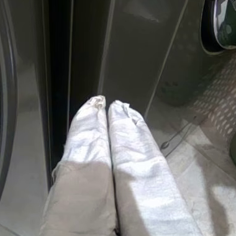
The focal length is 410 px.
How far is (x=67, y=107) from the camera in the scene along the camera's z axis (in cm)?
36.4

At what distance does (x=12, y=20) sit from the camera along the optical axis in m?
0.18

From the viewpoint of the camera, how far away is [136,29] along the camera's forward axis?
0.30 m

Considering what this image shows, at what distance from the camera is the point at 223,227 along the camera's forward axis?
0.75 meters

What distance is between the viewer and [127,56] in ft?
1.06

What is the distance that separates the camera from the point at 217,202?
771 mm

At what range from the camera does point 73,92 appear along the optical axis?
1.183ft

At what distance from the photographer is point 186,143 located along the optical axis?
0.83 m

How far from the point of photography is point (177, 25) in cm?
31.9

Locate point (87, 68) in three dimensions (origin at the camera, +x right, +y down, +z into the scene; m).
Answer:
(-0.027, -0.039, 0.331)
